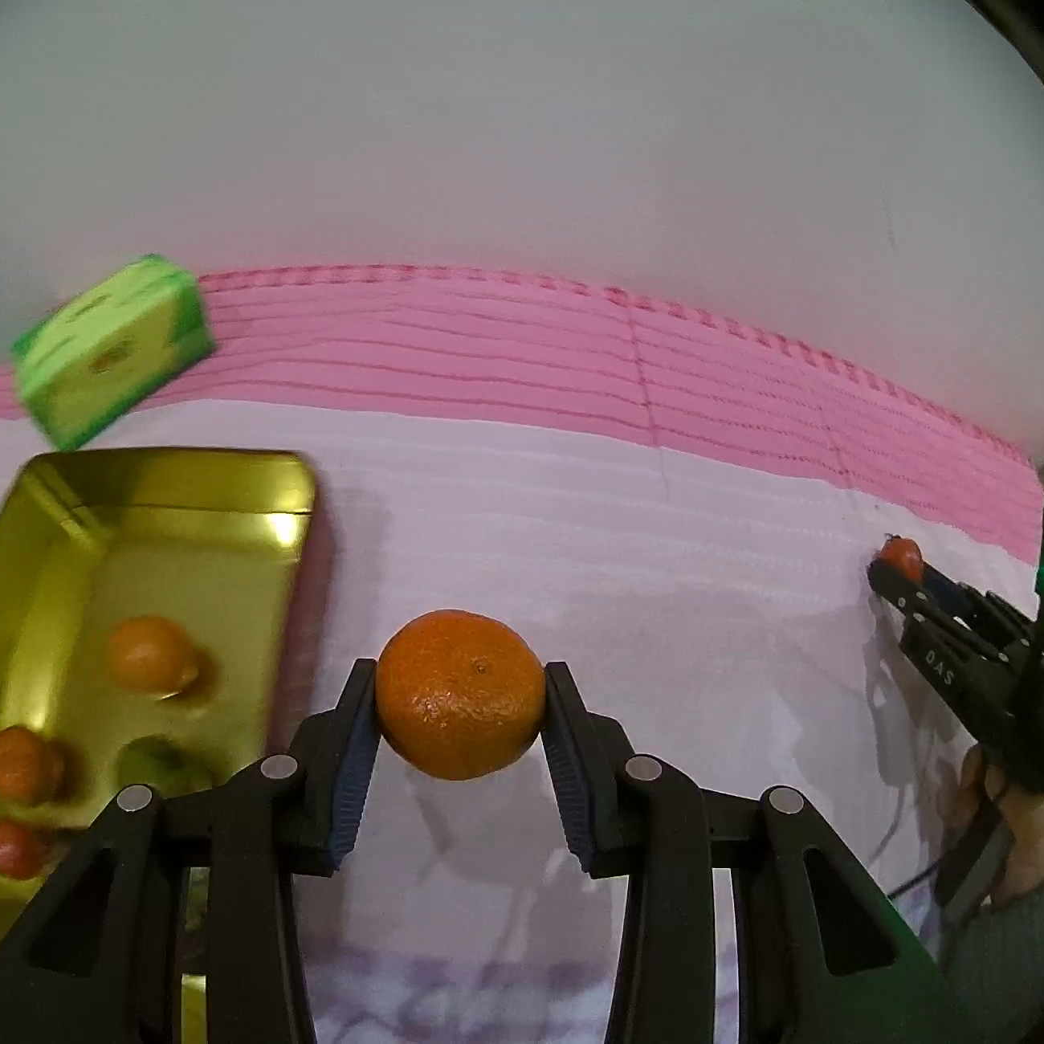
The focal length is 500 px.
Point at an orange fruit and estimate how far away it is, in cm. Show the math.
Pixel: (458, 683)
Edge pixels: (376, 694), (544, 694)
Size in pixels = 544 − 376 = 168 px
Actual size ≈ 3.6 cm
Depth = focal length × actual size ÷ size in pixels = 500 × 3.6 ÷ 168 = 10.7 cm
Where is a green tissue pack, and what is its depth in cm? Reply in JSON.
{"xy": [136, 328], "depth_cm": 23.0}
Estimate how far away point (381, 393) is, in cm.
26.3
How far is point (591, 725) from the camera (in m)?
0.087
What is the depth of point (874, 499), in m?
0.241
